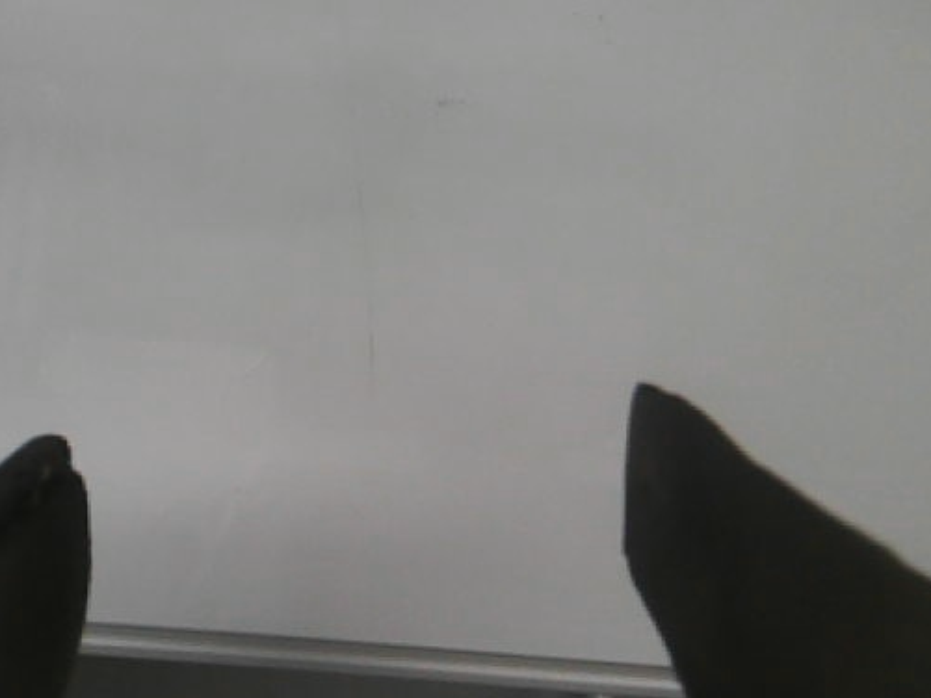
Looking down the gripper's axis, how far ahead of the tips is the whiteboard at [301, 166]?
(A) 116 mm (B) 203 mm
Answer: (B) 203 mm
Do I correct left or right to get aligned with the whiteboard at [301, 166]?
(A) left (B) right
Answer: (A) left
